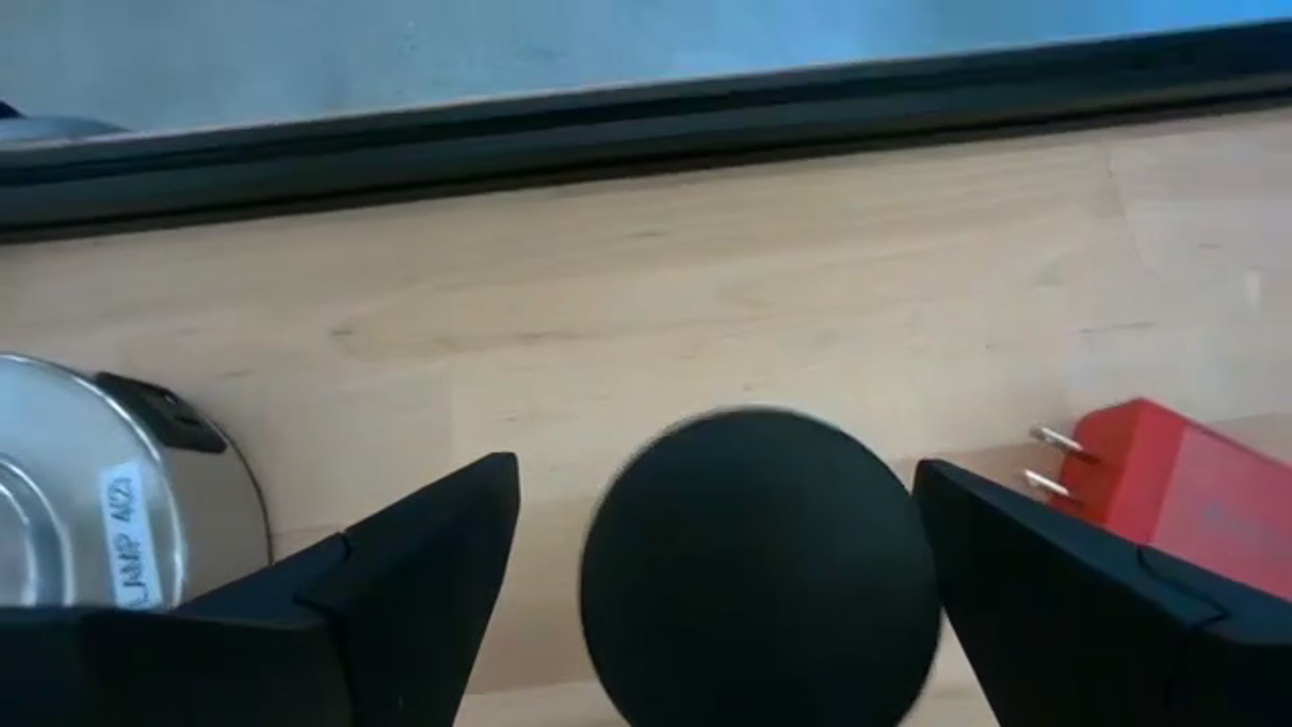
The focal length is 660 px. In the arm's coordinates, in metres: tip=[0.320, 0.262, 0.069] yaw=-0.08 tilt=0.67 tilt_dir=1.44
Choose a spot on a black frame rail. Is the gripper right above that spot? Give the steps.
Black frame rail: pixel (647, 130)
Where the gripper would land: (712, 483)
Error right in the picture ≈ -0.009 m
Error up in the picture ≈ 0.114 m
Picture right, in the arm's axes = (cos(yaw), sin(yaw)) = (cos(-0.08), sin(-0.08)) = (0.997, -0.080)
Picture up, in the arm's axes = (-sin(yaw), cos(yaw)) = (0.080, 0.997)
Move = error right × picture right + error up × picture up = -0.009 × (0.997, -0.080) + 0.114 × (0.080, 0.997) = (0.000, 0.114) m
Target = tip + move = (0.320, 0.262) + (0.000, 0.114) = (0.320, 0.376) m
Length of the move = √(0.000² + 0.114²) = 0.114 m
Lined up (within 0.02 m)? 0.114 ≥ 0.02, so no
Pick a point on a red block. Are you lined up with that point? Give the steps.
Red block: pixel (1192, 485)
Where the gripper would land: (712, 483)
Error right in the picture ≈ 0.119 m
Error up in the picture ≈ 0.006 m
Picture right, in the arm's axes = (cos(yaw), sin(yaw)) = (cos(-0.08), sin(-0.08)) = (0.997, -0.080)
Picture up, in the arm's axes = (-sin(yaw), cos(yaw)) = (0.080, 0.997)
Move = error right × picture right + error up × picture up = 0.119 × (0.997, -0.080) + 0.006 × (0.080, 0.997) = (0.119, -0.004) m
Target = tip + move = (0.320, 0.262) + (0.119, -0.004) = (0.439, 0.258) m
Length of the move = √(0.119² + (-0.004)²) = 0.119 m
Lined up (within 0.02 m)? 0.119 ≥ 0.02, so no
